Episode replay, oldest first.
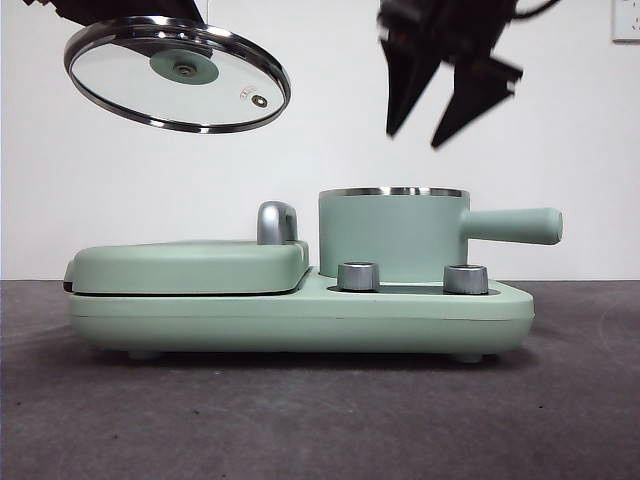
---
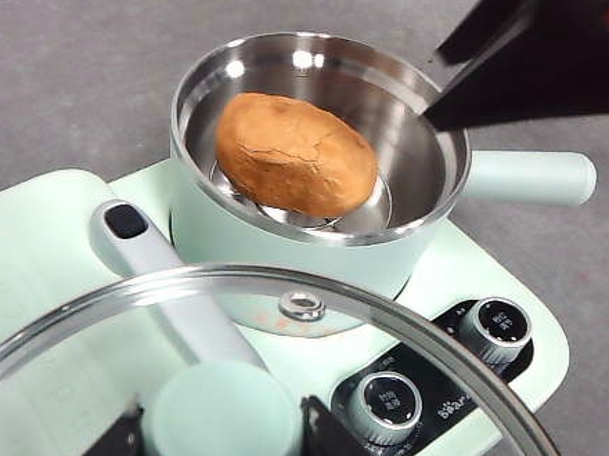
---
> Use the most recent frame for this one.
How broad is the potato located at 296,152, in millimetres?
61
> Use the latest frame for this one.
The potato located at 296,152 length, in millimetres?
93
